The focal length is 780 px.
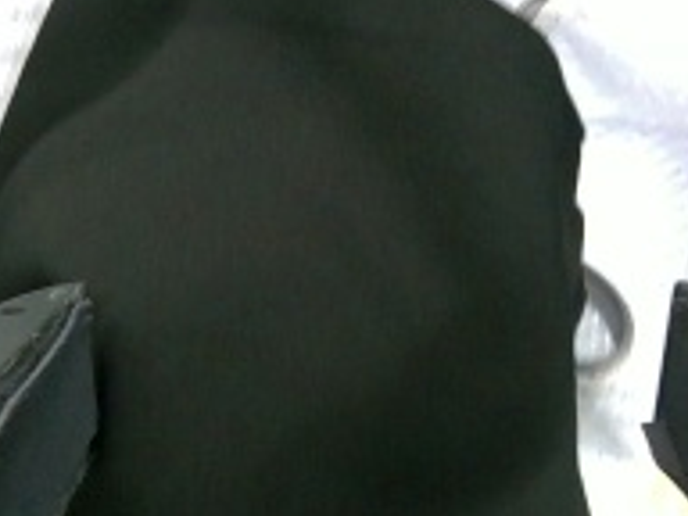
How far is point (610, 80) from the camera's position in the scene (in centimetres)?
27.0

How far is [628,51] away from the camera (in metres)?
0.277

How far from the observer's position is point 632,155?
0.263 metres

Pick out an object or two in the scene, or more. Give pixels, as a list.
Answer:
- black garment [313, 309]

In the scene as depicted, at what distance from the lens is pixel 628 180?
0.850 feet

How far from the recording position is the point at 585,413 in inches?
9.04
